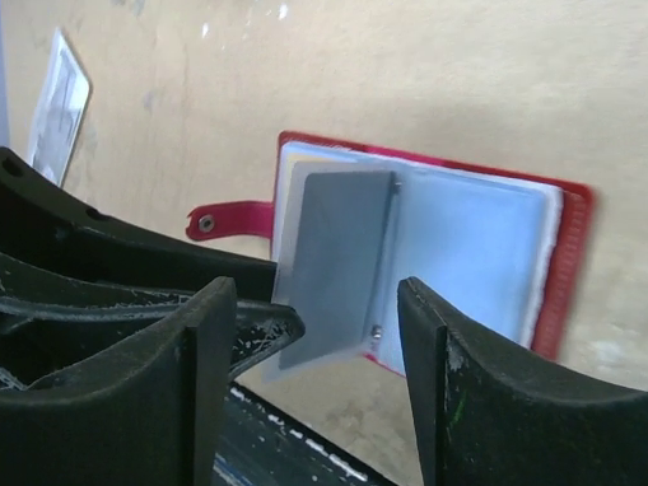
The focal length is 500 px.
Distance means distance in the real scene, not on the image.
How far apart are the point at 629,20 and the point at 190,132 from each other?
0.26 meters

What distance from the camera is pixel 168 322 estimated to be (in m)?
0.11

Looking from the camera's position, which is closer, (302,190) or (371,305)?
(302,190)

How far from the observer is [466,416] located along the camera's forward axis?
0.276 ft

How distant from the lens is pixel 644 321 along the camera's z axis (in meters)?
0.17

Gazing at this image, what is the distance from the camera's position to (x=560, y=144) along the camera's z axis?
17.9 centimetres

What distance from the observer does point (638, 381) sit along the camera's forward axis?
0.17 metres

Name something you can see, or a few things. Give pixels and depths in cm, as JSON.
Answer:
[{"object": "holder", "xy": [478, 242], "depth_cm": 19.6}]

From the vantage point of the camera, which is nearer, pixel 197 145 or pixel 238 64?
pixel 238 64

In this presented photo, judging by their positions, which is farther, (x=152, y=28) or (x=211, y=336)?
(x=152, y=28)

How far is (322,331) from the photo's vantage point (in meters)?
0.22

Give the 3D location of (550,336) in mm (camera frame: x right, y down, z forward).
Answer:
(85, 35, 187)

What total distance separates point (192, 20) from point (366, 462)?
0.28 meters

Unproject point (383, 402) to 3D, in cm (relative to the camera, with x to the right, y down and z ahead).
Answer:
(3.0, 8.0, 25.3)

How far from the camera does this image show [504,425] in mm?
67

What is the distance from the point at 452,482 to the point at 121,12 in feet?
1.31

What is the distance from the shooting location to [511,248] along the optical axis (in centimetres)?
18.7
